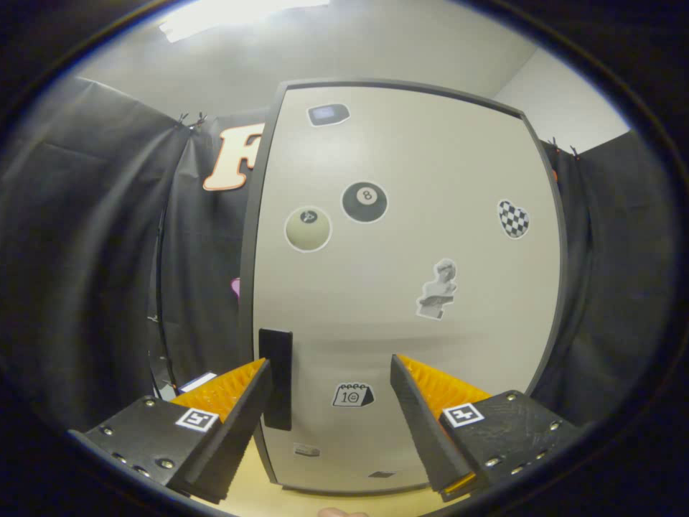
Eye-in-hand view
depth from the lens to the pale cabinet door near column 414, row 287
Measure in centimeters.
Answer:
19.0
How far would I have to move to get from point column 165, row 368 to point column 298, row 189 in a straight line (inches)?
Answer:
39.4
